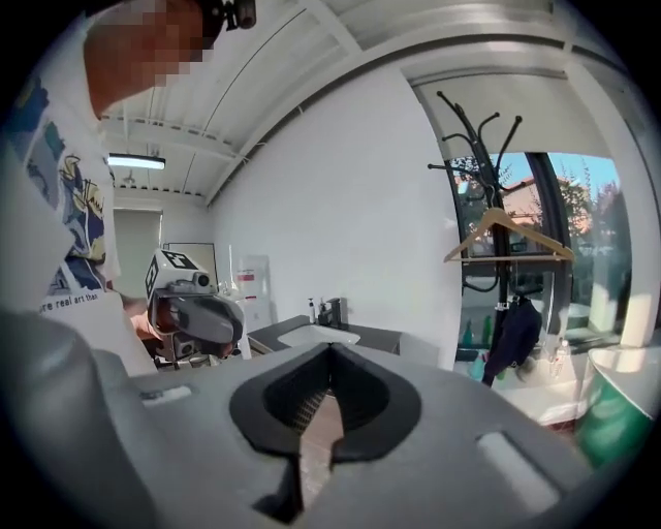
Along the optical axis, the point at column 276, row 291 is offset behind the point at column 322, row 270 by 0.33m.
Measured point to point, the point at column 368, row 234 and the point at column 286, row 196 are 0.85m apart.
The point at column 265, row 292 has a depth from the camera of 1.47m.
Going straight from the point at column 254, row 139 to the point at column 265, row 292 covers 1.77m.
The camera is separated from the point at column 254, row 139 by 1.44m.
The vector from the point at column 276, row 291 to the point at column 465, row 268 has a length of 1.50m.
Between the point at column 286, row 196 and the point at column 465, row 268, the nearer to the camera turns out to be the point at column 465, row 268.
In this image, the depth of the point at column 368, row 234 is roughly 0.88m.
